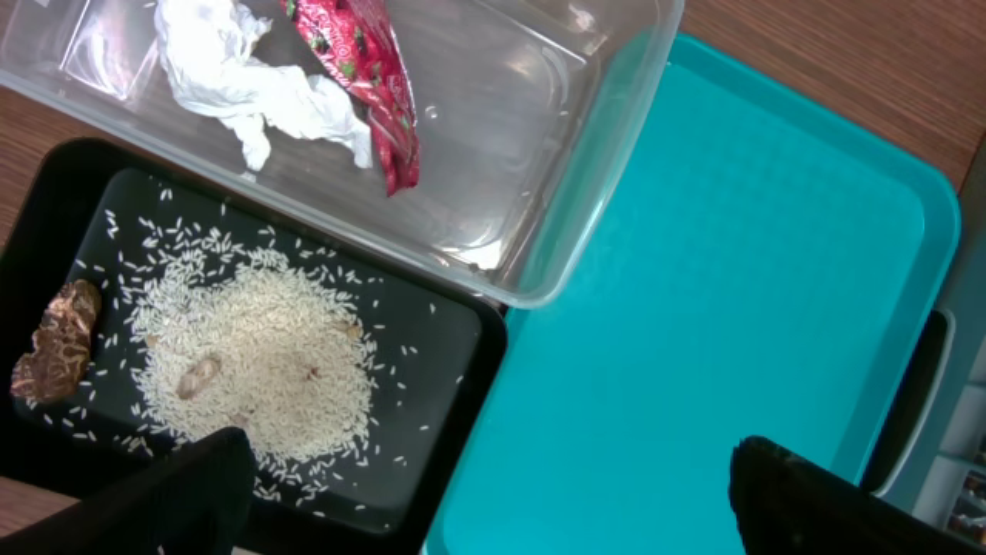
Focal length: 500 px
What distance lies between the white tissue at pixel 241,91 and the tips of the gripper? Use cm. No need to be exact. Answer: 26 cm
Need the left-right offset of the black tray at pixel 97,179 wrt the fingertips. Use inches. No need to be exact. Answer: left by 9 in
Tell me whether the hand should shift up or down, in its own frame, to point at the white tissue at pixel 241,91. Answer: up
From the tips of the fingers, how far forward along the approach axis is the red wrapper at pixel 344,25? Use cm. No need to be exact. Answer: 24 cm
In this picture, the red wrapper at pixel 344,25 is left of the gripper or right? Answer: left
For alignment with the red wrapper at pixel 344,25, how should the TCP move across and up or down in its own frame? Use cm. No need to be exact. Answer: left by 9 cm / up by 8 cm
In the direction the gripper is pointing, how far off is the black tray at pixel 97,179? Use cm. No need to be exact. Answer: 22 cm
